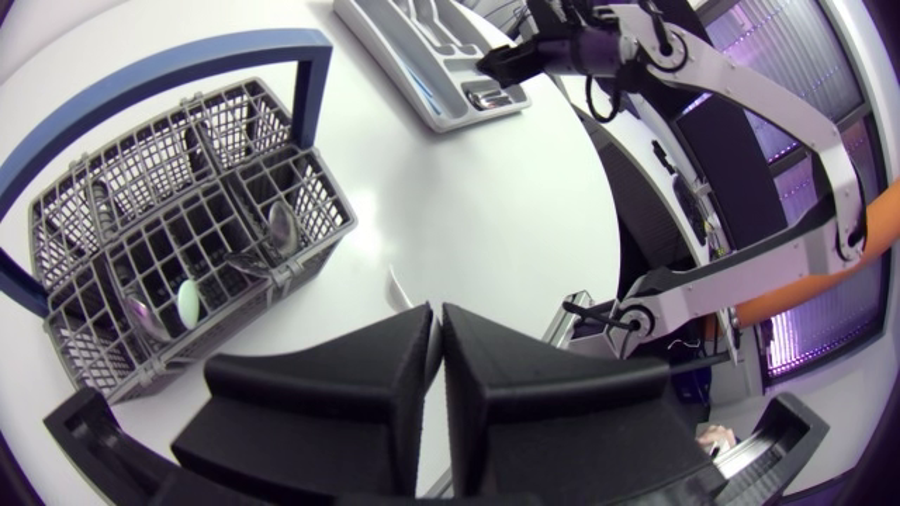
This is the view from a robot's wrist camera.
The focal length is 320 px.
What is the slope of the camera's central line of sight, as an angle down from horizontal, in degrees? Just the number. 52
